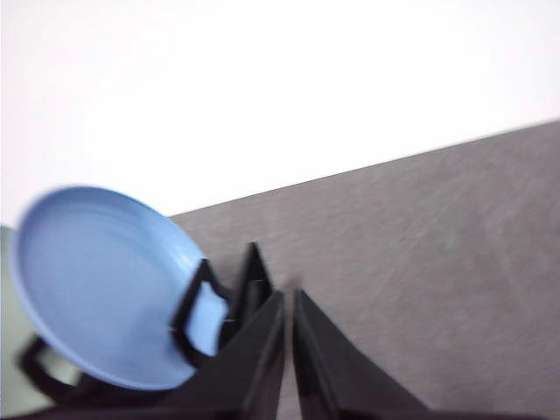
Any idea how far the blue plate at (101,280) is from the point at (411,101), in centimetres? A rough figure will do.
~56 centimetres

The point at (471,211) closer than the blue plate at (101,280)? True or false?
false

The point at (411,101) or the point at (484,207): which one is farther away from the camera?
the point at (411,101)

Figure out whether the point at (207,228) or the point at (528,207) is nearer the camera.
the point at (528,207)

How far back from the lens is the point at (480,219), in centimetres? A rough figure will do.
~45 centimetres

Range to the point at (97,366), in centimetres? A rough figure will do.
~28 centimetres

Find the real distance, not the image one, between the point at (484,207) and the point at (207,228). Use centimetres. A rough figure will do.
~42 centimetres

